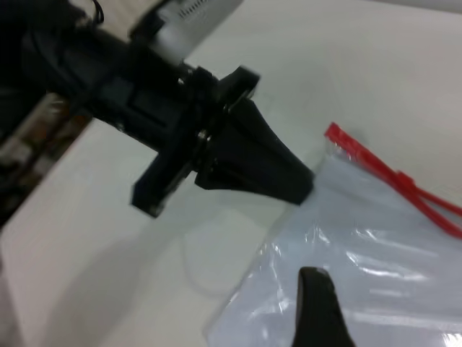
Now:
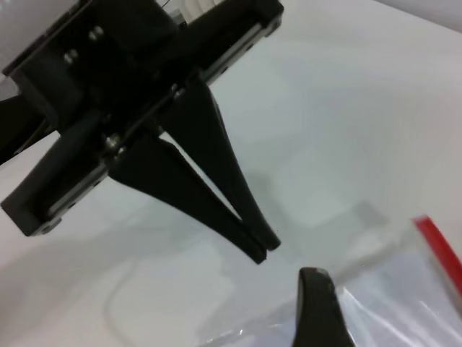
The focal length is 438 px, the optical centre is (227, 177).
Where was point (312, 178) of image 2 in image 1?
[293, 141]
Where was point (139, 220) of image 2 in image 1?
[168, 219]
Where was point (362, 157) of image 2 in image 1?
[323, 115]
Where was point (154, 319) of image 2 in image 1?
[216, 279]
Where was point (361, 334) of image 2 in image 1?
[366, 229]
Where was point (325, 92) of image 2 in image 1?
[277, 75]
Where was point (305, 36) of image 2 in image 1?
[242, 34]
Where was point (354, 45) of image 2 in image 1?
[285, 31]
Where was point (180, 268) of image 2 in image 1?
[219, 239]
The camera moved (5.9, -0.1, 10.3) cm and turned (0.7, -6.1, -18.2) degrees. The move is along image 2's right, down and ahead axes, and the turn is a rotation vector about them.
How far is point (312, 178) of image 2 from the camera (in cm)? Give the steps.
In image 1: (293, 141)
Lens distortion: small
Without the rotation = (293, 141) rotated by (-0.7, 6.1, 18.2) degrees = (348, 176)
Shift in x = 348 - 312 = 36 px
Pixels from centre = 348 - 227 = 121 px
Depth = (focal length × move right - pixels from centre × move ahead) / shift = (438 × 5.9 - 121 × 10.3) / 36 = (2584.2 - 1246.3) / 36 = 1337.9 / 36 = 37.2 cm
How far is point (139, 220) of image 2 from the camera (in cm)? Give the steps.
In image 1: (168, 219)
Lens distortion: small
Without the rotation = (168, 219) rotated by (-0.7, 6.1, 18.2) degrees = (203, 211)
Shift in x = 203 - 139 = 64 px
Pixels from centre = 203 - 227 = -24 px
Depth = (focal length × move right - pixels from centre × move ahead) / shift = (438 × 5.9 - (-24) × 10.3) / 64 = (2584.2 - (-247.2)) / 64 = 2831.4 / 64 = 44.2 cm
